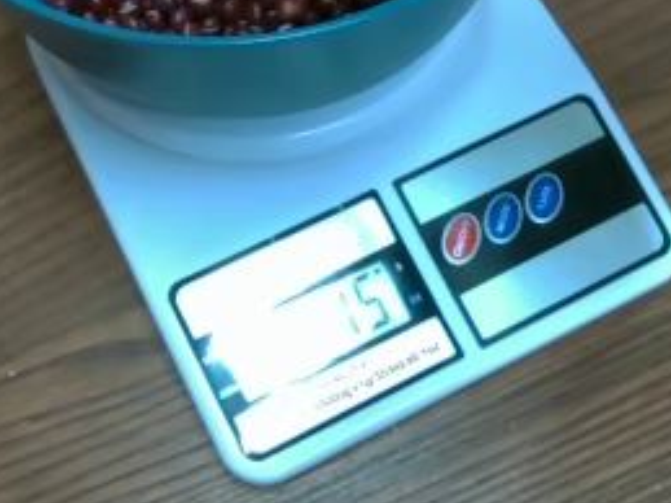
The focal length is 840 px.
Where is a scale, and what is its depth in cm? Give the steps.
Location: (384, 237)
Endpoints: (134, 272), (575, 52)
Apparent span = sqrt((575 - 134)**2 + (272 - 52)**2) = 493 px
True span ~ 15.1 cm
Distance from the camera = focal length * true span / apparent span = 840 * 15.1 / 493 = 25.7 cm
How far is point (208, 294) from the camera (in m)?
0.241
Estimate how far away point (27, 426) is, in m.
0.250
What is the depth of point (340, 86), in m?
0.211
